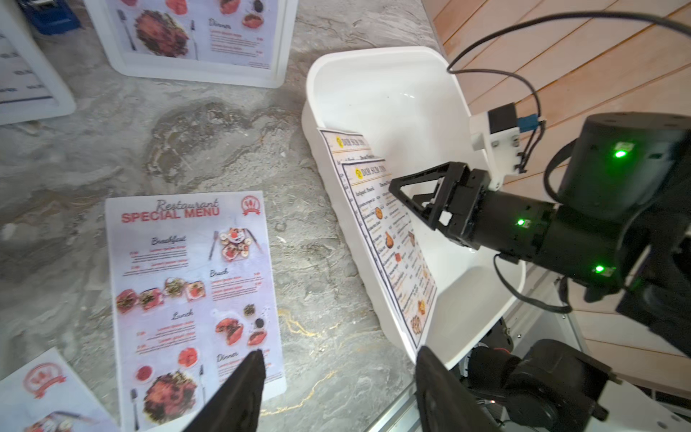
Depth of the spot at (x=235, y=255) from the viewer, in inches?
10.2 inches
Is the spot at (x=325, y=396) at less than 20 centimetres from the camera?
no
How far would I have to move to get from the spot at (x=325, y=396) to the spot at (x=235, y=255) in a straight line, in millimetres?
180 millimetres
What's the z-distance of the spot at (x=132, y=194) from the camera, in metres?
0.230 metres
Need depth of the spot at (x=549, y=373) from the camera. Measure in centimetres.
26.5 centimetres
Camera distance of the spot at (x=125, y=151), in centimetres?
23.2 centimetres
